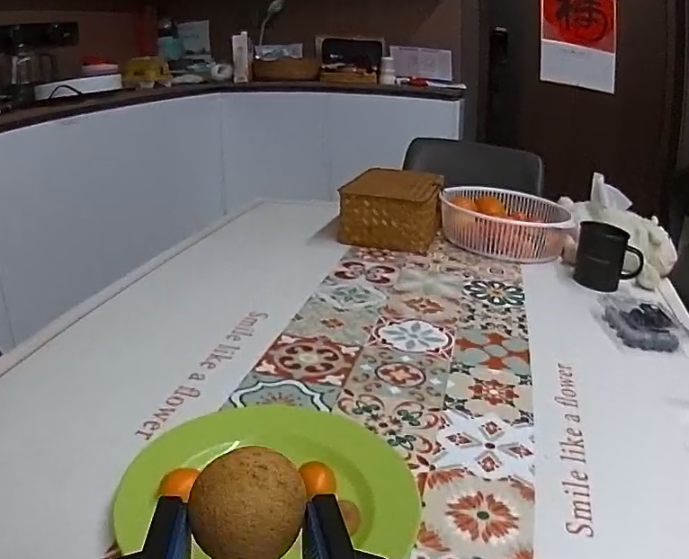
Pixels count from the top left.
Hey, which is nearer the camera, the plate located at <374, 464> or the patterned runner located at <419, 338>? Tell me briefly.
That's the plate.
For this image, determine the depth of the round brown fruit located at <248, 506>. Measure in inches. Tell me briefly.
Somewhere near 4.0 in.
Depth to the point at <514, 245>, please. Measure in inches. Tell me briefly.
Somewhere near 35.9 in.
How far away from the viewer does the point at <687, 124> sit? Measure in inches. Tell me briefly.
The depth is 73.9 in.
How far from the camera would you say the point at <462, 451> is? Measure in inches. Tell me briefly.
The camera is 18.0 in from the point at <462, 451>.
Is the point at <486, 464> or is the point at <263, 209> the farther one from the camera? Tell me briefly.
The point at <263, 209> is the farther one.
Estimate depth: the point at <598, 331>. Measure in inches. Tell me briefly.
The point at <598, 331> sits about 27.6 in away.
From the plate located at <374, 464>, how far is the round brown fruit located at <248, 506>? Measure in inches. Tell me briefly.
About 12.8 in apart.
